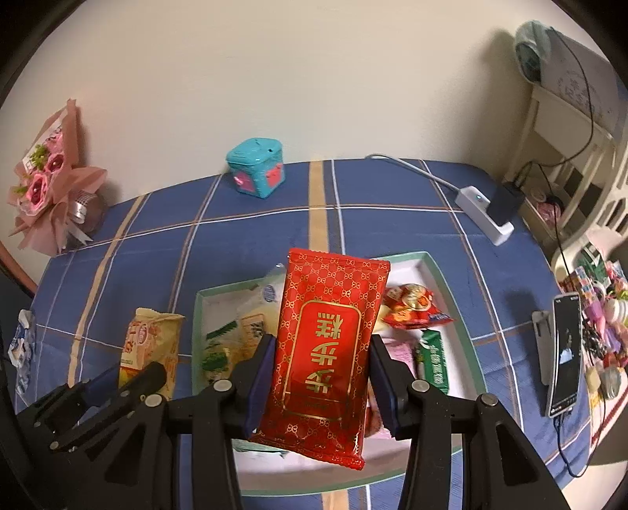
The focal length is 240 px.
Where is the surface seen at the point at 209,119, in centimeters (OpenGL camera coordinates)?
(-21.1, 30.4, -35.9)

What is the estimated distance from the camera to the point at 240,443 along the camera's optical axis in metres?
0.17

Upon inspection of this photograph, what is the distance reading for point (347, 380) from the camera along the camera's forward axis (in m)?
0.10

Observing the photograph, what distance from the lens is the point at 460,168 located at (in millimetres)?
440

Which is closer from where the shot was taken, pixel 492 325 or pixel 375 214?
pixel 492 325

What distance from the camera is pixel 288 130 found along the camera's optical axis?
0.40 meters

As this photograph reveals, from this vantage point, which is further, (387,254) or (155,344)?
(387,254)

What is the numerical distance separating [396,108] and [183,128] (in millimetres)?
421

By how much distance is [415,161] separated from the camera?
446mm

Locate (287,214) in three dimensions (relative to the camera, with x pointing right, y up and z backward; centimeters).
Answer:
(-4.7, 9.7, -36.5)

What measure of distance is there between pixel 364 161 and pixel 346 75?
0.19m

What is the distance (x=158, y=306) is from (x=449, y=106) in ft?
2.07

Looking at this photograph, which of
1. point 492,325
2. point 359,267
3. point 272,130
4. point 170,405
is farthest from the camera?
point 272,130

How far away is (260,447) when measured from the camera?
17.4 cm

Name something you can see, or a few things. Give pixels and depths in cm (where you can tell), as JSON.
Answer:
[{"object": "tray", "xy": [420, 275], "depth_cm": 29.3}, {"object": "white power strip", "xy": [482, 215], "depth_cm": 32.4}, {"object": "stand", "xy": [541, 340]}]

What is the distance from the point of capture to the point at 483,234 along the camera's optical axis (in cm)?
33.1

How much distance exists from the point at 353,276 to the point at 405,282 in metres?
0.19

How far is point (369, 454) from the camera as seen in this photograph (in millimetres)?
185
